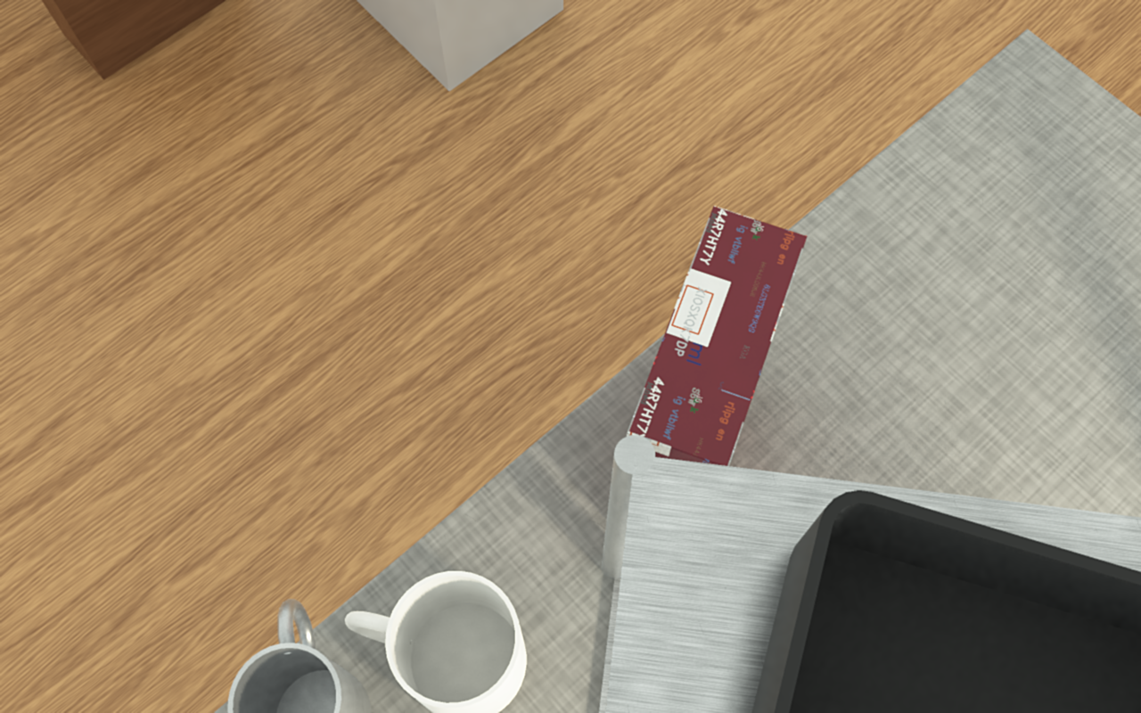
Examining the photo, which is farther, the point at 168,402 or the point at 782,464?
the point at 168,402

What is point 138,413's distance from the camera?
5.702ft

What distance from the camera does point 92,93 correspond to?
77.28 inches

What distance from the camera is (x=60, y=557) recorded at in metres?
1.653

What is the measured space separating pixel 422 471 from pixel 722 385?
1.109m

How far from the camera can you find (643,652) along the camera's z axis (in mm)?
546

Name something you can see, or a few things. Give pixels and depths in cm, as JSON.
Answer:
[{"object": "mug", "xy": [452, 643], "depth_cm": 80.5}]

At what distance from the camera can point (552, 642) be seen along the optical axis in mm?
810

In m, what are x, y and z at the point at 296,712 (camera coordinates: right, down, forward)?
(-0.190, 0.247, 0.788)

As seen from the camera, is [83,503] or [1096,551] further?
[83,503]

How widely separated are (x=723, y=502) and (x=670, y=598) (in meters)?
0.056

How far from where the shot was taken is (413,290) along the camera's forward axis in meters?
1.818

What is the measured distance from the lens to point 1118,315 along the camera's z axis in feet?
2.976

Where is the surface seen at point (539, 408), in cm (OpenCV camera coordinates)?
(-4.7, 8.0, 174.1)

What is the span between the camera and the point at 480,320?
1.798 metres

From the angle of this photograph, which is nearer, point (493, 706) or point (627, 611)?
point (627, 611)

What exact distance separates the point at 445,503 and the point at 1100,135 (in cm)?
104.0

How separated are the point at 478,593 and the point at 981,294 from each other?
469 mm
